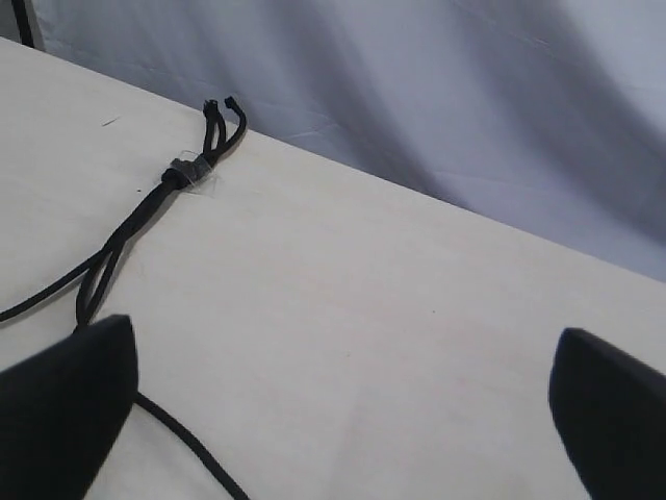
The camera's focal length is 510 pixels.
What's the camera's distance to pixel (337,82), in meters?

Close to 0.88 meters.

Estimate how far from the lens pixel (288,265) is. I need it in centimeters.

46 centimeters from the camera.

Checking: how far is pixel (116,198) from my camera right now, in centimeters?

It's roughly 48 centimeters from the lens.

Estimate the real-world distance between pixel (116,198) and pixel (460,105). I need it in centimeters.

I'd say 56 centimeters.

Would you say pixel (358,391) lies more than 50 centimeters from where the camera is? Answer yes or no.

no

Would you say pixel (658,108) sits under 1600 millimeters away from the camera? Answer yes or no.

yes

